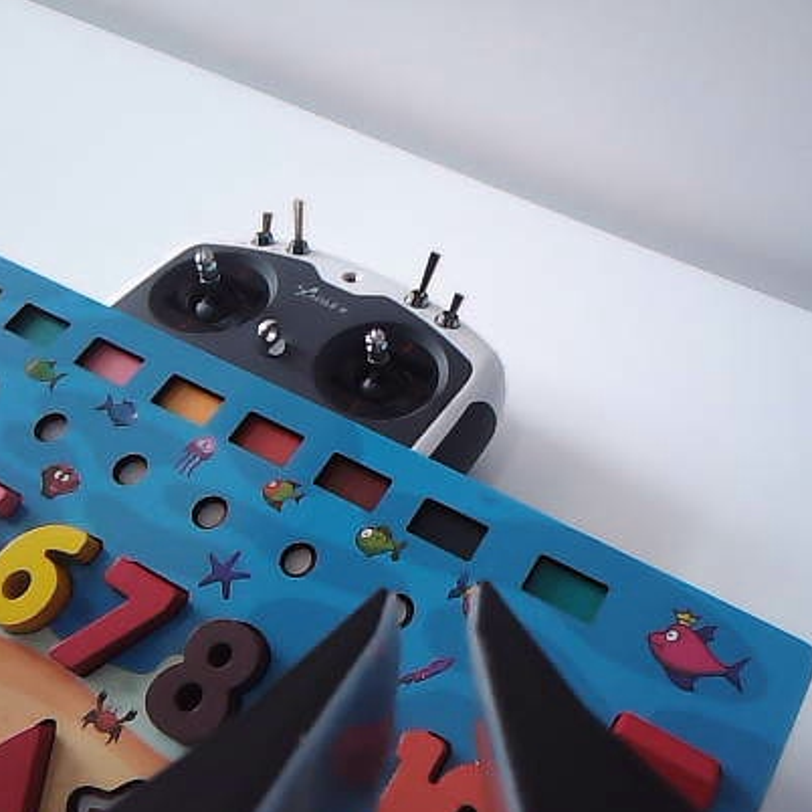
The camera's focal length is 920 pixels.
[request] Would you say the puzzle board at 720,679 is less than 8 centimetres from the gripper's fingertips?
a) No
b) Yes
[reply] a) No
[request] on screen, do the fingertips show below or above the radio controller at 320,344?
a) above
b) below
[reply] b) below
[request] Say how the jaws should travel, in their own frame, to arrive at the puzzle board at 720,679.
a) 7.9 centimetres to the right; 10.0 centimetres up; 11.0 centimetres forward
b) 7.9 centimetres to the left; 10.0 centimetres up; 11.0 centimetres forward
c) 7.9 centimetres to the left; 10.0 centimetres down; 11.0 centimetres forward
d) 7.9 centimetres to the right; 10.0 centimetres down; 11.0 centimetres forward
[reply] d) 7.9 centimetres to the right; 10.0 centimetres down; 11.0 centimetres forward
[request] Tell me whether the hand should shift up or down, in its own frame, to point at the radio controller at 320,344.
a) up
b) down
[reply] b) down
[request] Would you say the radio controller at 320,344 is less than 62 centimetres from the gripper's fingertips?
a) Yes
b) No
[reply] a) Yes
